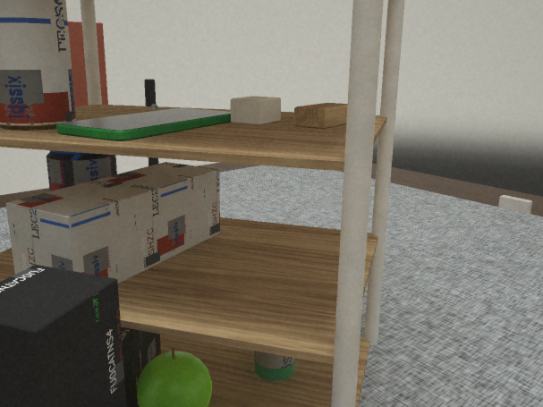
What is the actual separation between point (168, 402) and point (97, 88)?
399 mm

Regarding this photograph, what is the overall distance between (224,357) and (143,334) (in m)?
0.116

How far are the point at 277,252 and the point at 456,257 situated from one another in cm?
49.8

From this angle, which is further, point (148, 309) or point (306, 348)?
point (148, 309)

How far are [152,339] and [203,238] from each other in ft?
0.391

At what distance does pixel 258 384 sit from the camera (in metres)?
0.544

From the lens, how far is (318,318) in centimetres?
40.4

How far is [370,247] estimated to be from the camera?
0.558 metres

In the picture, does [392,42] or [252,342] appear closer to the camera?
[252,342]

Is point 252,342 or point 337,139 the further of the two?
point 337,139

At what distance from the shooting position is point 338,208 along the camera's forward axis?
119.6cm

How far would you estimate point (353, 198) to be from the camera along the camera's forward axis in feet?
1.026

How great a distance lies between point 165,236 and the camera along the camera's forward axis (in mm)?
506

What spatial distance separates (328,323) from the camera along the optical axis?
0.398 meters

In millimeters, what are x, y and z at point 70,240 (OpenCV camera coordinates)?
(-158, 29, 403)

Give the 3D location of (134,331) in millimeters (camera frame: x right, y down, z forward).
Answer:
(-133, 124, 500)

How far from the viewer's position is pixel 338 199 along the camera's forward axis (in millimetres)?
1271
